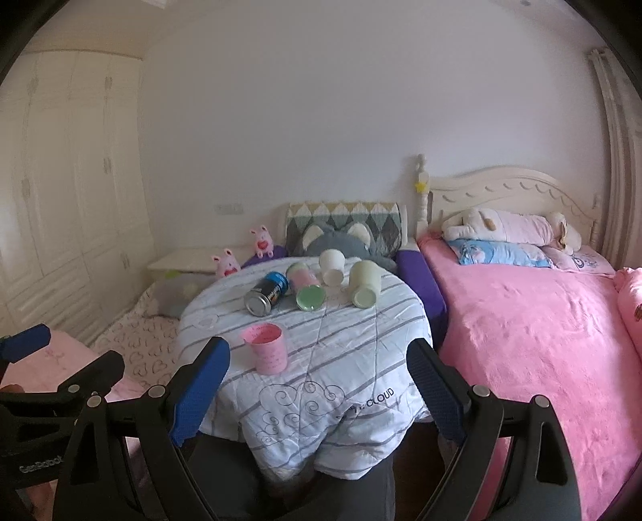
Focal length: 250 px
lens-to-spot at (505, 384) distance = 16.5 inches
farther from viewpoint the spot at (465, 235) vs the spot at (202, 377) = the spot at (465, 235)
the spot at (156, 266) behind the spot at (246, 414) (depth) = 50.2 inches
farther target (the spot at (219, 306), the spot at (337, 404)) = the spot at (219, 306)
range the spot at (465, 235) to the spot at (337, 404) = 46.1 inches
